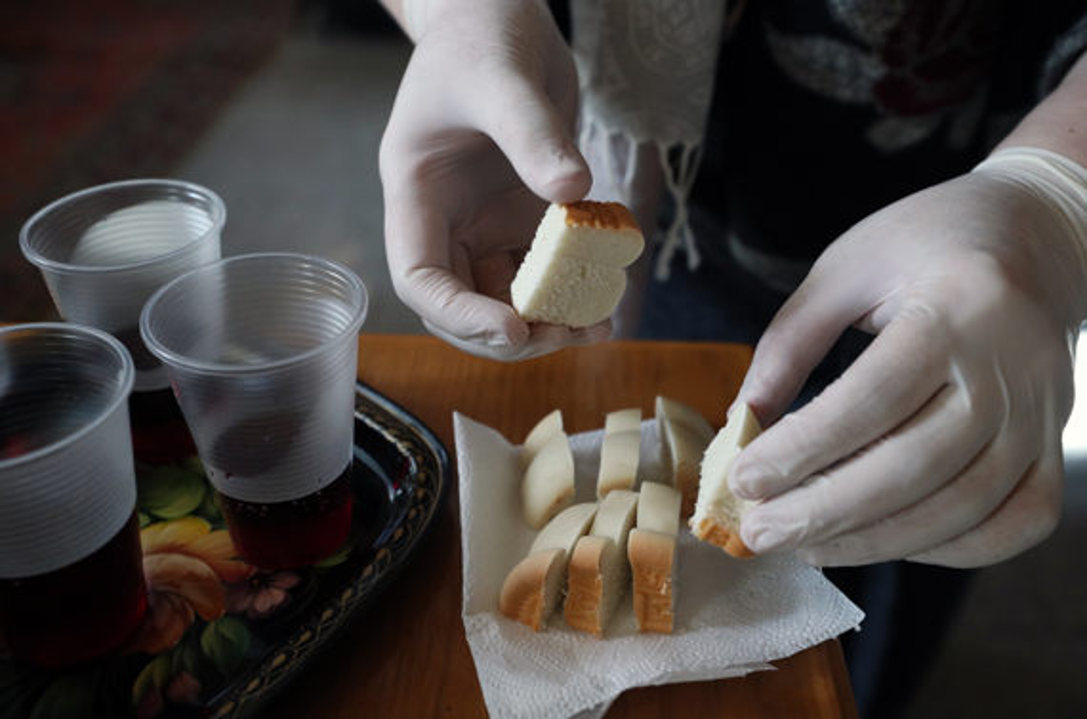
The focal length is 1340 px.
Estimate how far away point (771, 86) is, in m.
0.613
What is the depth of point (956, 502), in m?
0.437
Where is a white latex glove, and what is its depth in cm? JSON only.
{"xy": [929, 376], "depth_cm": 42.8}
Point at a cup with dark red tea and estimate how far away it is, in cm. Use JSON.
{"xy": [269, 395], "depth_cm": 44.7}
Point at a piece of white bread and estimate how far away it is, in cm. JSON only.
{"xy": [716, 485], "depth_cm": 45.9}
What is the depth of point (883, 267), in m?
0.460
